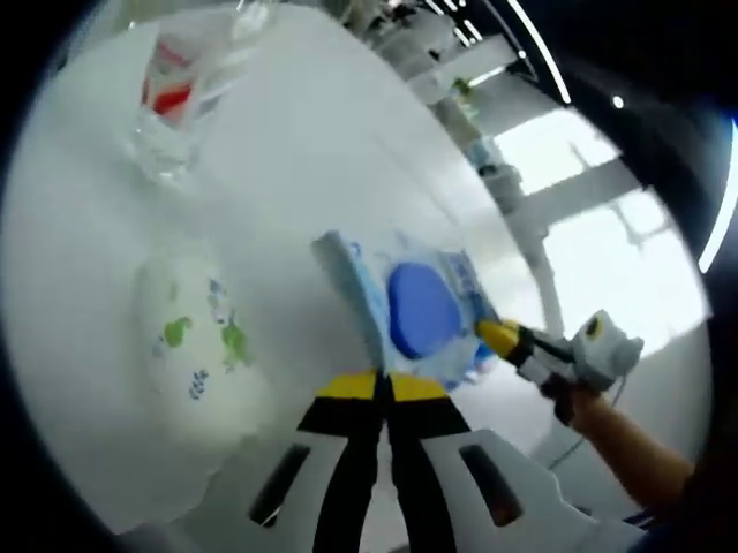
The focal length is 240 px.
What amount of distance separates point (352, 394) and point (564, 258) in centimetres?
294.7

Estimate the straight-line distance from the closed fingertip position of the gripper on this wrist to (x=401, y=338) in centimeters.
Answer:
4.9

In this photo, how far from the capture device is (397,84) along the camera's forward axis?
646mm

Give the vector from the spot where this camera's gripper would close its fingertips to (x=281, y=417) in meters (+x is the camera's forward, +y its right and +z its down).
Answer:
(0.013, -0.064, 0.051)

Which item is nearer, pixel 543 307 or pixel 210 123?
pixel 210 123

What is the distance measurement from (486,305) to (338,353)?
0.525 feet

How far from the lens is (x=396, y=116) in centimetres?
49.1

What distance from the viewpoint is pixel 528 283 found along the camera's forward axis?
1.295m

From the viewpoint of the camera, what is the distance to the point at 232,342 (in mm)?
86

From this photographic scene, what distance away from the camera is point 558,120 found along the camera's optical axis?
2753 mm

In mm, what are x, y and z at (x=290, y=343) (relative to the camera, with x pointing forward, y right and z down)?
(164, -64, 53)

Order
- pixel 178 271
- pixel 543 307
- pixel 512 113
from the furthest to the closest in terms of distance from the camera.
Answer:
pixel 512 113 → pixel 543 307 → pixel 178 271

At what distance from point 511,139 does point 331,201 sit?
4513mm

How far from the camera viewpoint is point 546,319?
2076mm

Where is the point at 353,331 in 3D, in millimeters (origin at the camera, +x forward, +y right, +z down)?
(212, -23, 54)

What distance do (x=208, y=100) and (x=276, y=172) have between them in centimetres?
11.5

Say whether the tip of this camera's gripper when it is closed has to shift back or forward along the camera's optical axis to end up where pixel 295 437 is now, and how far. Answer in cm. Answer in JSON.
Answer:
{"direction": "back", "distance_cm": 6.5}

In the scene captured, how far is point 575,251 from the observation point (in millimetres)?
2078

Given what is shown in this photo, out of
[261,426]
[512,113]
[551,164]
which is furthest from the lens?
[512,113]

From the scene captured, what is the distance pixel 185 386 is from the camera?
61 millimetres

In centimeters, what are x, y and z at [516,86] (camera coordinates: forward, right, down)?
(357.1, 298.8, -400.8)

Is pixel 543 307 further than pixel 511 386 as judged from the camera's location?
Yes

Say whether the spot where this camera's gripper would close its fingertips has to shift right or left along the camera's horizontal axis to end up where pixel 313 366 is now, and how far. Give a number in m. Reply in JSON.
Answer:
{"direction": "left", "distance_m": 0.047}

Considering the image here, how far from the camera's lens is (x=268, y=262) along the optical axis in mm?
171

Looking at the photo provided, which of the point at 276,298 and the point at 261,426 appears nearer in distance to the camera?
the point at 261,426

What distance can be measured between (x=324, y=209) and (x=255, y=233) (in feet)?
0.270

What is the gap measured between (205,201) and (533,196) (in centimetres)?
344.2
